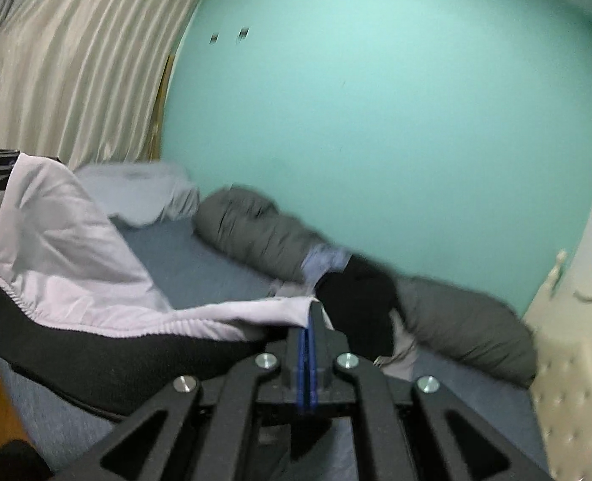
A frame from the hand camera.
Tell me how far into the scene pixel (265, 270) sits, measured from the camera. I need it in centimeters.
109.9 cm
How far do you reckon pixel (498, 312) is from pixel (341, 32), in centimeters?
163.4 cm
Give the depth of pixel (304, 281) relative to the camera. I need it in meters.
1.036 m
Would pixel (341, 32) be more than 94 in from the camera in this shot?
nope
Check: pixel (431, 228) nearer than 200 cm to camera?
yep
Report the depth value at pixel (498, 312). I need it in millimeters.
857 mm
